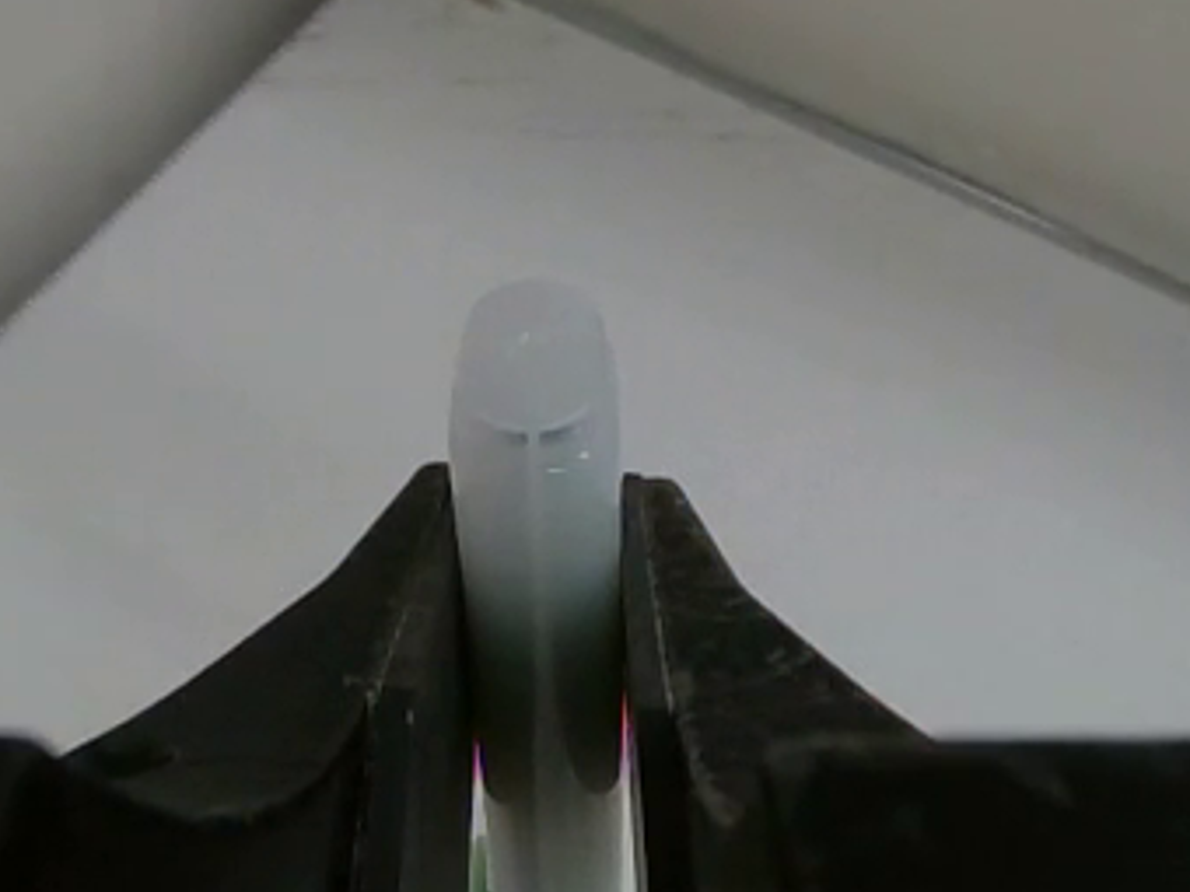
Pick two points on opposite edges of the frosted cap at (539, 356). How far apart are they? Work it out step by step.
Actual size ≈ 1.3 cm
Edge pixels: (460, 356), (610, 356)
Size in the image = 610 - 460 = 150 px
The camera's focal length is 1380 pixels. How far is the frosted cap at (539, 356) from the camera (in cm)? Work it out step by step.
Depth = focal length · actual size / size in the image = 1380 · 1.3 / 150 = 12.0 cm
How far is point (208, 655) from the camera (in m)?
0.453
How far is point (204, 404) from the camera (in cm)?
51.1
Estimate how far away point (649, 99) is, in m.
0.660
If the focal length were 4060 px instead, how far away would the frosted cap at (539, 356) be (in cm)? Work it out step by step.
Depth = focal length · actual size / size in the image = 4060 · 1.3 / 150 = 35.2 cm
